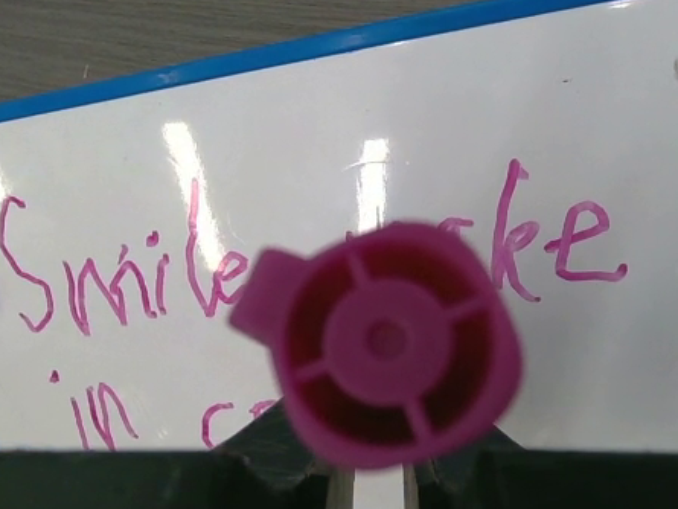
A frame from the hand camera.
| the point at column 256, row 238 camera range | 186 mm |
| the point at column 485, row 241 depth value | 161 mm |
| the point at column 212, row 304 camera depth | 200 mm |
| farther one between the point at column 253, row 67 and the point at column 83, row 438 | the point at column 83, row 438 |
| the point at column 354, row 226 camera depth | 174 mm |
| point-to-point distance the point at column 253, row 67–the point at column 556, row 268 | 99 mm |
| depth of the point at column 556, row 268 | 157 mm |
